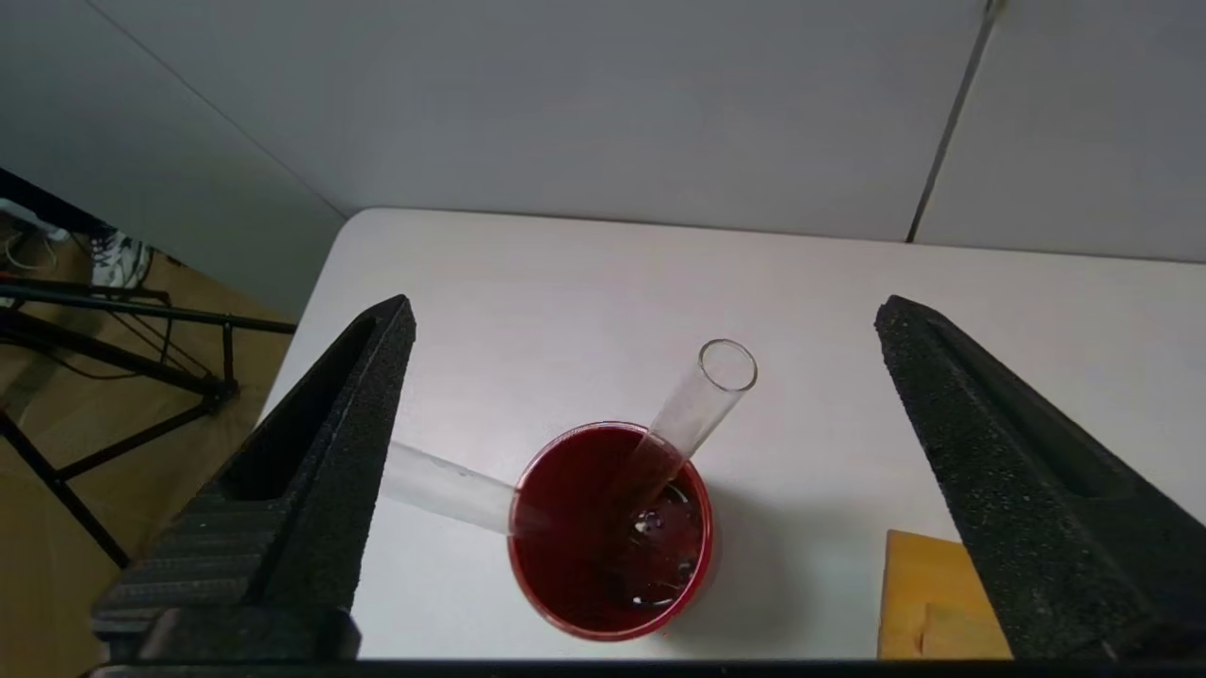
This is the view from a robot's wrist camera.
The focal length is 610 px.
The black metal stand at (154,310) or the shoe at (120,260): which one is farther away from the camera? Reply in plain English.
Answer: The shoe is farther.
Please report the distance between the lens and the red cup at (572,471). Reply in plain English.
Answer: It's roughly 0.270 m from the lens.
